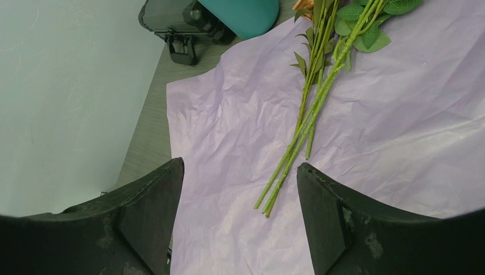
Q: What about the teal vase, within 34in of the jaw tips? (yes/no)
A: yes
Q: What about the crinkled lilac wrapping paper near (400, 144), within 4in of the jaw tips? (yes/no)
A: no
